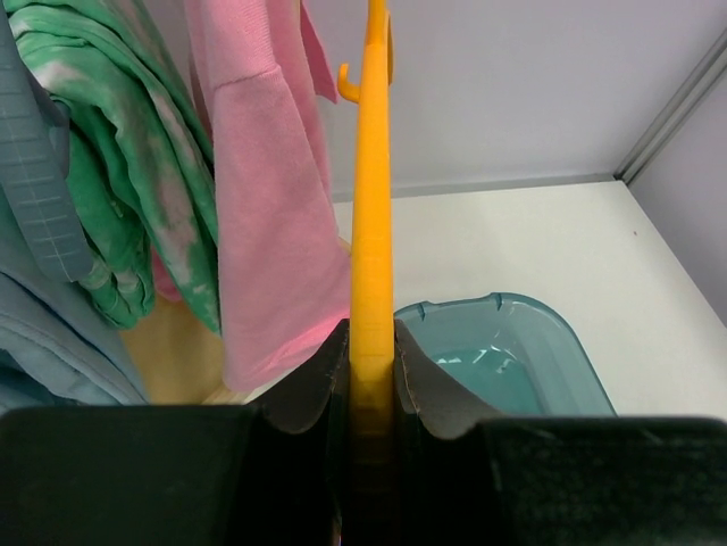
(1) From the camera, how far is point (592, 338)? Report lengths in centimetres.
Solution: 62.1 centimetres
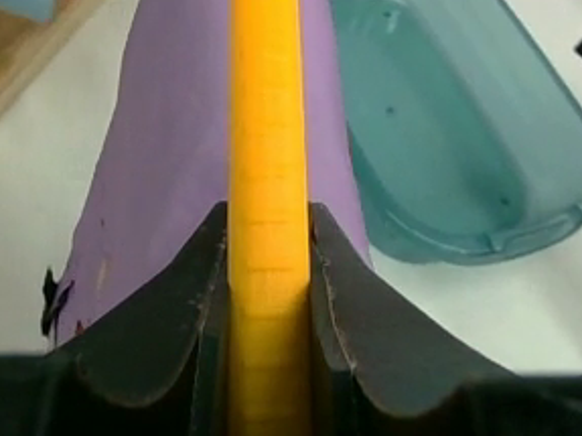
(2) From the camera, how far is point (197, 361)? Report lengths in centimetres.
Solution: 8.2 centimetres
